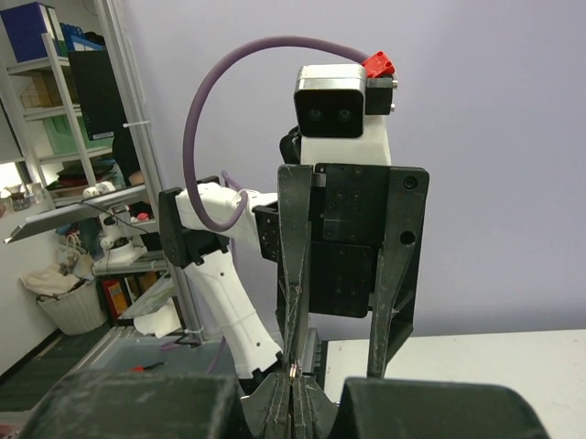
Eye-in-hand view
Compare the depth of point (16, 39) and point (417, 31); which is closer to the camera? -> point (417, 31)
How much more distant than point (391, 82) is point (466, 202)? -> roughly 51.5 centimeters
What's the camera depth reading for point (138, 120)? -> roughly 72.6 centimeters
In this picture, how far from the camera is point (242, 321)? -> roughly 55.6 centimeters
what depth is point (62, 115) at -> roughly 259.2 centimeters
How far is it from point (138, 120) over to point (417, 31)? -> roughly 55.7 centimeters
